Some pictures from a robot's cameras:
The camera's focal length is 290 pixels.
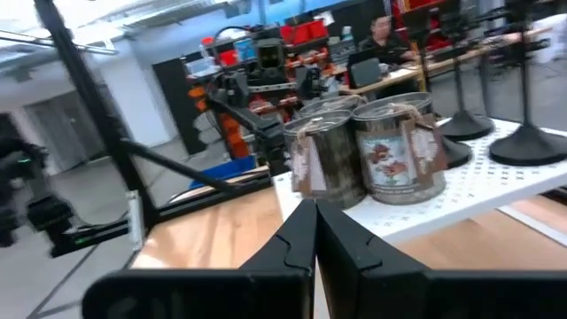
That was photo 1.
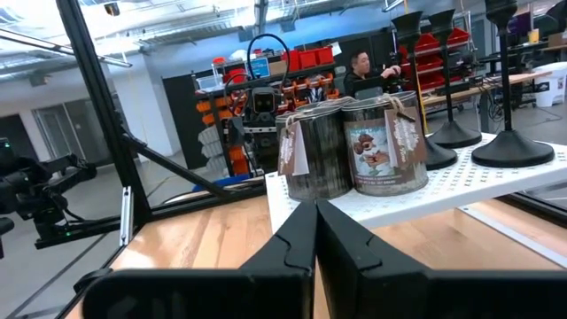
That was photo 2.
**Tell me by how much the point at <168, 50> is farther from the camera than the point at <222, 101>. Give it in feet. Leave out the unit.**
6.1

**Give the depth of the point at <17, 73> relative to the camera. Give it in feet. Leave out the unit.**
13.8

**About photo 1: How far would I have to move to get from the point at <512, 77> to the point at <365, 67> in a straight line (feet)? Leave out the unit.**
9.8

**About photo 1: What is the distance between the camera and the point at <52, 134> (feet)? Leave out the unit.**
14.3

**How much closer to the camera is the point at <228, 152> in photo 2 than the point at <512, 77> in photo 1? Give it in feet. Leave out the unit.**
3.6

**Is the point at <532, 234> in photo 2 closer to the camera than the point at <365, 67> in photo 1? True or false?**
true

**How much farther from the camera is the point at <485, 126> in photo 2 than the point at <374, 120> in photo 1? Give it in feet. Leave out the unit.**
8.2

